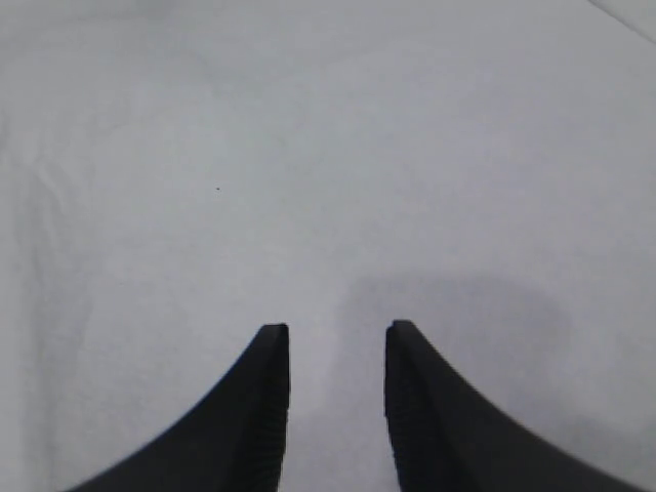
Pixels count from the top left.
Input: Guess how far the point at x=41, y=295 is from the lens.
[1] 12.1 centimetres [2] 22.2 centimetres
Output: 2
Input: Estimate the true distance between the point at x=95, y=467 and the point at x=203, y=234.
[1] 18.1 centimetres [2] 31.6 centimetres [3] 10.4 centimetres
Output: 3
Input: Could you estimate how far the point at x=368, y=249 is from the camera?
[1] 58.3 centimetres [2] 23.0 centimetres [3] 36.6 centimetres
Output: 2
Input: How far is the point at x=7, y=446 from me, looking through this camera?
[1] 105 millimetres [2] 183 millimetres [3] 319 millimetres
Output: 2
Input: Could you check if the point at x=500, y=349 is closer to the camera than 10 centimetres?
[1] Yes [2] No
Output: 2
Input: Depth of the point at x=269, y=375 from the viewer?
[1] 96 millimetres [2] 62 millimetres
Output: 1
